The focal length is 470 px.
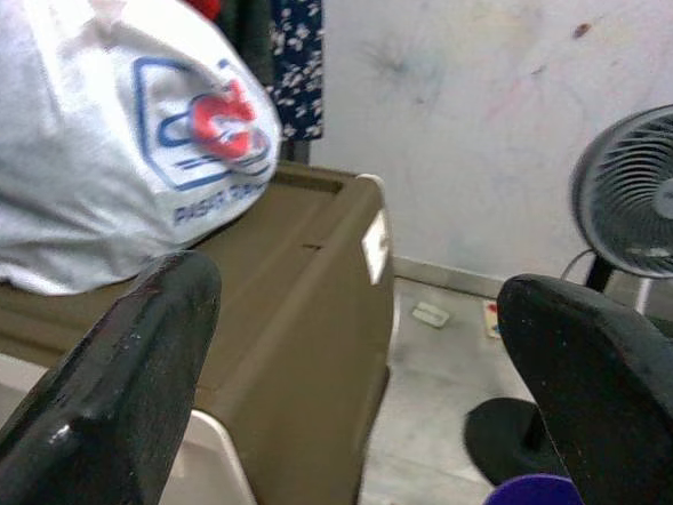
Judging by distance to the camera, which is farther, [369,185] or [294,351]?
[369,185]

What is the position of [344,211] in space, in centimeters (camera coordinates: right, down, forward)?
(0.7, -4.0, 45.7)

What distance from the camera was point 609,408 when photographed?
6.7cm

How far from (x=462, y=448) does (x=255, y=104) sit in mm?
958

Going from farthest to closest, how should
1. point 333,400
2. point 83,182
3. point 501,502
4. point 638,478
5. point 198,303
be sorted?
point 501,502
point 333,400
point 83,182
point 198,303
point 638,478

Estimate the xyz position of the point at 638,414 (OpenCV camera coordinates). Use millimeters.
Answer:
(40, 22, 61)

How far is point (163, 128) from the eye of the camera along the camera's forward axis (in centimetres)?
34.0

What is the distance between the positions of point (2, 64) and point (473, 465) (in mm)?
1093

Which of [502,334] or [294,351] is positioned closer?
[502,334]

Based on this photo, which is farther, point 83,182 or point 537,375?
point 83,182

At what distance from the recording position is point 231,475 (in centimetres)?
23.3

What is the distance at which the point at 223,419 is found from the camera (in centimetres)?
22.4

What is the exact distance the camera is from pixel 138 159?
311 mm

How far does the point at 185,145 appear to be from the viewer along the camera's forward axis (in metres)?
0.358

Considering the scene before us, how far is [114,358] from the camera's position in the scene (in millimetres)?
60

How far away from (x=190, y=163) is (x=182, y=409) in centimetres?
30.5

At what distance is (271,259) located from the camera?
0.373 m

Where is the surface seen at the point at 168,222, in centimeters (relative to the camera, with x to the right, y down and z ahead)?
(-12.2, -2.2, 33.4)

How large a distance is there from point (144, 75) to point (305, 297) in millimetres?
192

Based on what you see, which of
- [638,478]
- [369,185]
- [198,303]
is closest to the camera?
[638,478]

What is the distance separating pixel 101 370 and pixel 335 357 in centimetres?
31.8

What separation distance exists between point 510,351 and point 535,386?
1.2 cm

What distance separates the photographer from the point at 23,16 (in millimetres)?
282
